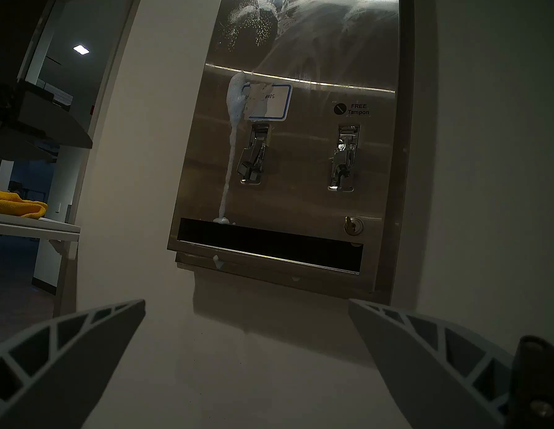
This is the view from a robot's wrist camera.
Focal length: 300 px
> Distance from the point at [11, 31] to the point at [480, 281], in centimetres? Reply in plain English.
~226.8cm
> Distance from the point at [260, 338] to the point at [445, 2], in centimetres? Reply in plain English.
~58.6cm
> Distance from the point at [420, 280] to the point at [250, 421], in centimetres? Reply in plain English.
~31.4cm
